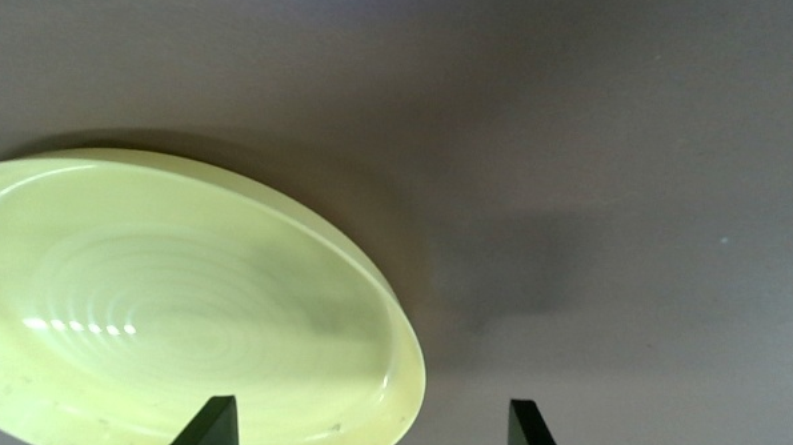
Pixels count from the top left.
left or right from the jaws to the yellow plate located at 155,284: Left.
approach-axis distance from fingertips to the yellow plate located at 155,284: 25 mm.
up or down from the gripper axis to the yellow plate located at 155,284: Up.
